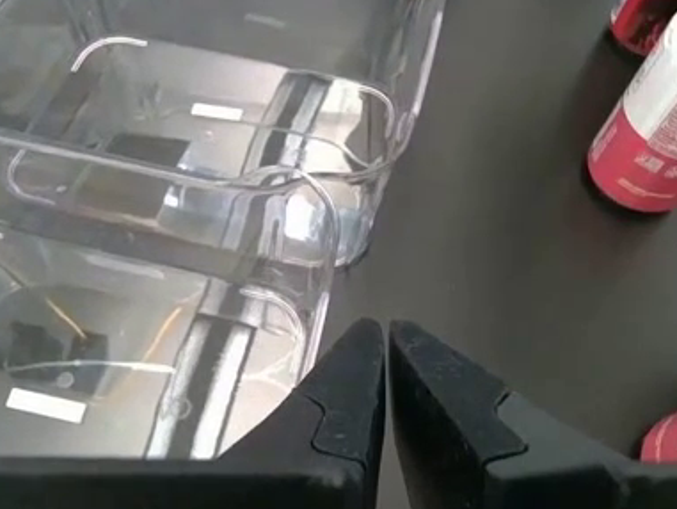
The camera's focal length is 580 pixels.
the spot at pixel (626, 442) depth:
0.29 meters
closer one (the spot at pixel (73, 88), the spot at pixel (466, 290)):
the spot at pixel (466, 290)
measured distance the spot at pixel (626, 442) to the spot at pixel (73, 88):
0.40 meters
direct distance the spot at pixel (466, 290)–the spot at pixel (464, 339):
0.03 meters
the spot at pixel (374, 376) depth (from camera):
0.08 meters
nearest pick (the spot at pixel (418, 239), the spot at pixel (251, 447)):
the spot at pixel (251, 447)
depth to the spot at pixel (464, 339):
0.31 meters
